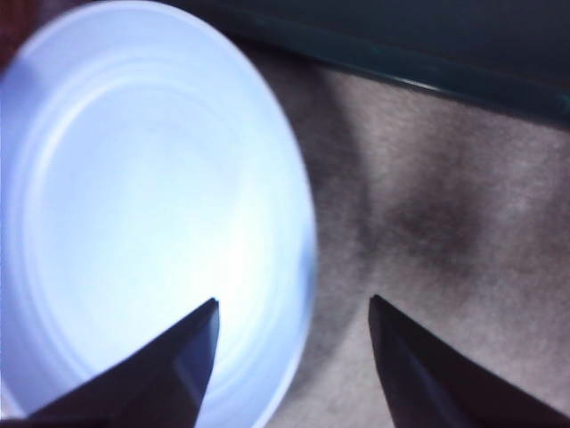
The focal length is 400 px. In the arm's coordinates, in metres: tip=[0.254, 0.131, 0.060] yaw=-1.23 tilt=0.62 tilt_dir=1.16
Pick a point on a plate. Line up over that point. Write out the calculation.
Plate: pixel (157, 193)
Going straight down, the gripper lands at: (335, 293)
Error right in the picture ≈ -0.083 m
Error up in the picture ≈ 0.040 m
Picture right, in the arm's axes = (cos(yaw), sin(yaw)) = (cos(-1.23), sin(-1.23)) = (0.334, -0.942)
Picture up, in the arm's axes = (-sin(yaw), cos(yaw)) = (0.942, 0.334)
Move = error right × picture right + error up × picture up = -0.083 × (0.334, -0.942) + 0.040 × (0.942, 0.334) = (0.010, 0.092) m
New position = tip + move = (0.254, 0.131) + (0.010, 0.092) = (0.264, 0.223) m
Distance to move = √(0.010² + 0.092²) = 0.093 m
Lined up before the move (within 0.02 m)? 0.093 ≥ 0.02, so no
